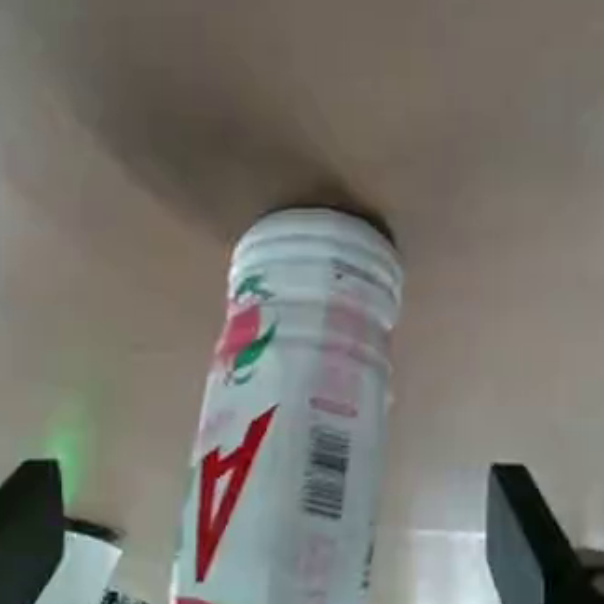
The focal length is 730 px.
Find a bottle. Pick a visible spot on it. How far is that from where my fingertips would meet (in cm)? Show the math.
Where the fingertips would meet: at (280, 472), depth ≈ 15.6 cm
Bottle: at (288, 414), depth ≈ 22.0 cm
Forward = object depth − fingertip depth = 22.0 − 15.6 = 6.4 cm
Right of the fingertips ≈ -0.1 cm
Down from the fingertips ≈ 0.3 cm
Total distance = √(forward² + right² + down²) = √(6.4² + (-0.1)² + 0.3²) = 6.4 cm
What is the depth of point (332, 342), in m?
0.236
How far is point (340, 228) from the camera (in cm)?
26.0
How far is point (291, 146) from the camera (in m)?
0.241
